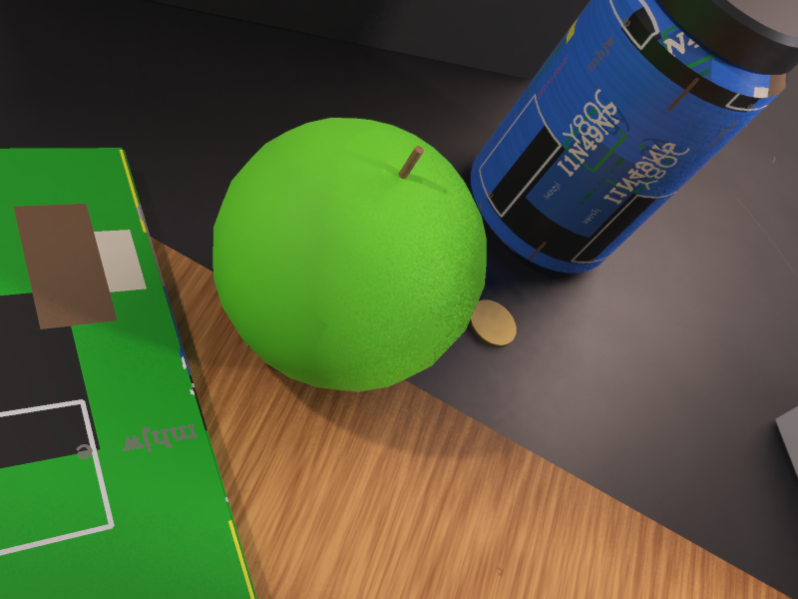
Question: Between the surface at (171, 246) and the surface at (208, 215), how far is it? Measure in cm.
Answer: They're about 1.9 cm apart.

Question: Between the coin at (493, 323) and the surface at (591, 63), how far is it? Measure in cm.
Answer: They're about 9.5 cm apart.

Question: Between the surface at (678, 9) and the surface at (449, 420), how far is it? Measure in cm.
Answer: They're about 14.4 cm apart.

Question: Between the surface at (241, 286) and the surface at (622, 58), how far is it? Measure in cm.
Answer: They're about 13.9 cm apart.

